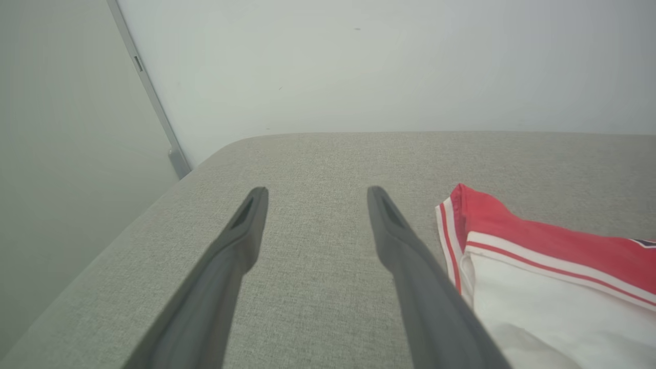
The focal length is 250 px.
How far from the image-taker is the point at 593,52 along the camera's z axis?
1.524 feet

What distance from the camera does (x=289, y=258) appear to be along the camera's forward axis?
23.4cm

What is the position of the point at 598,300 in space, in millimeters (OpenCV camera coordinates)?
(178, 81, 151)

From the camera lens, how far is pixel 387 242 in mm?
79

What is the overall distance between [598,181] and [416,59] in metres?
0.404

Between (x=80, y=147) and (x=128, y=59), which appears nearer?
(x=80, y=147)

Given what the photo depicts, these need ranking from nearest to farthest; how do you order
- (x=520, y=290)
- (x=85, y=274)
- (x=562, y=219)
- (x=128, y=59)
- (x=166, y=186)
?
(x=520, y=290), (x=562, y=219), (x=85, y=274), (x=128, y=59), (x=166, y=186)

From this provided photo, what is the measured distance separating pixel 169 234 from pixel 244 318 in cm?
16.1

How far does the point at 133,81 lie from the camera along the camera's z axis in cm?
68.5

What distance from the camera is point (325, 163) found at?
14.71 inches

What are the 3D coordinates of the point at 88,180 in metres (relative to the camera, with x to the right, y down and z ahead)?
(-0.593, 0.009, 0.595)

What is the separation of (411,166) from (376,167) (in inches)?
1.80

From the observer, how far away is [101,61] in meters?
0.598

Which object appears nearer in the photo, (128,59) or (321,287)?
(321,287)

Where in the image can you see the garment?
(538, 240)

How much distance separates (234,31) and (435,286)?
2.340 feet

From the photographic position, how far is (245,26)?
59.3 cm

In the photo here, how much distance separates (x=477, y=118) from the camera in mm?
588
